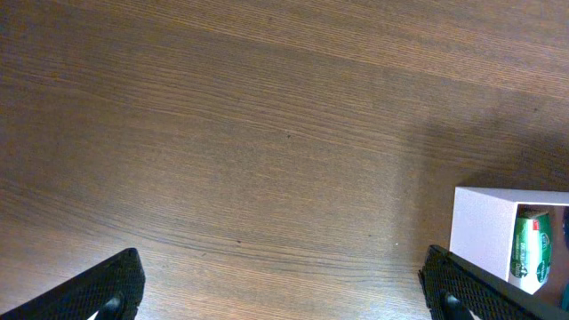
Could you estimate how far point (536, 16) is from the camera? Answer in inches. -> Point (536, 16) appears at a camera distance of 13.7 inches.
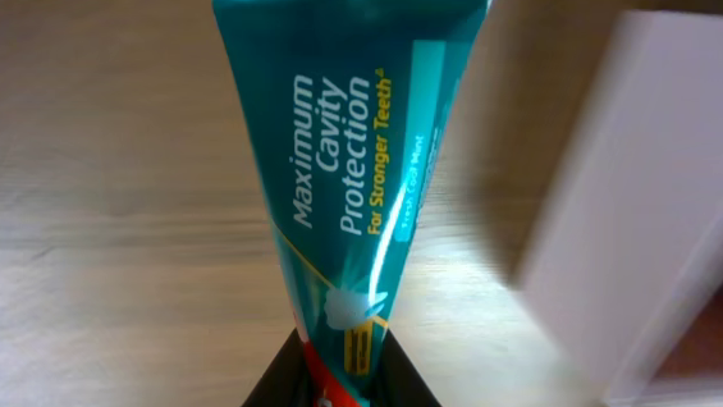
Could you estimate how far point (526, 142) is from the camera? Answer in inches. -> Point (526, 142) appears at a camera distance of 9.5 inches.
